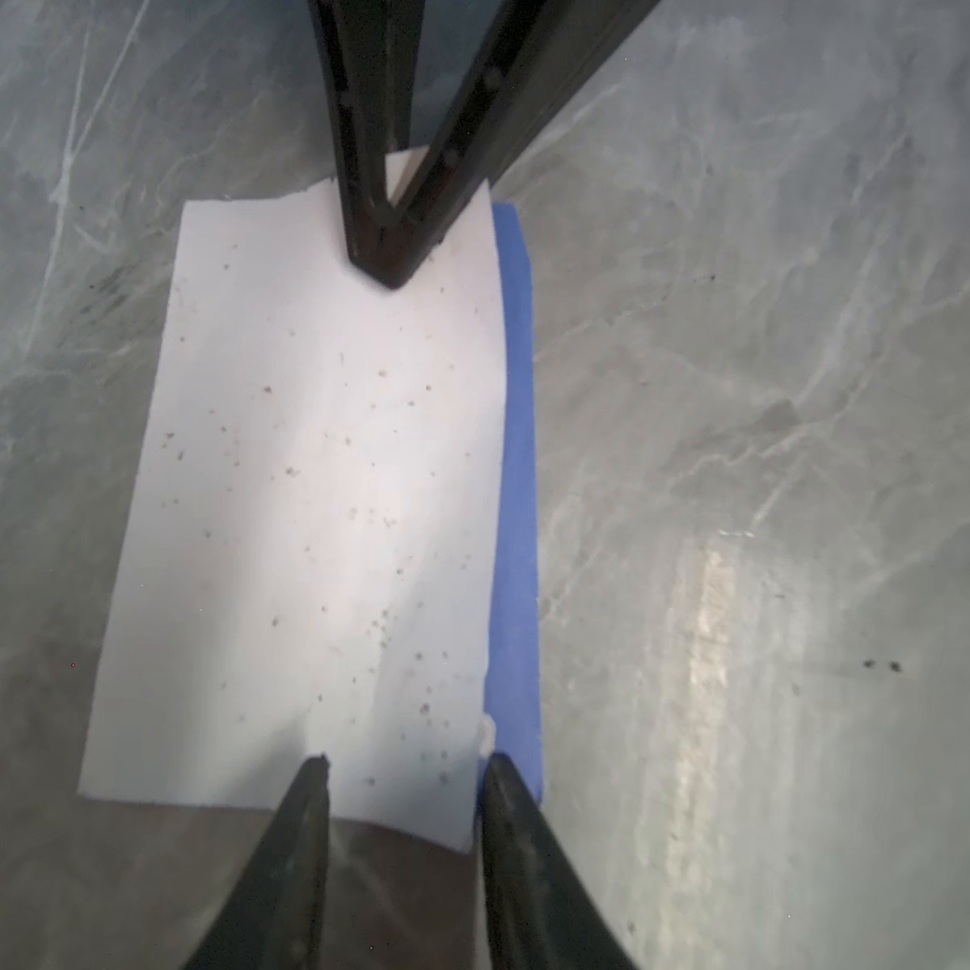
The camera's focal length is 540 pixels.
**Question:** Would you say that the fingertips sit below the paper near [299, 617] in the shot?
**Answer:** yes

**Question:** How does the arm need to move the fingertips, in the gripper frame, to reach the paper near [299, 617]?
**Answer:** 2.3cm left, 1.2cm up, 2.6cm forward

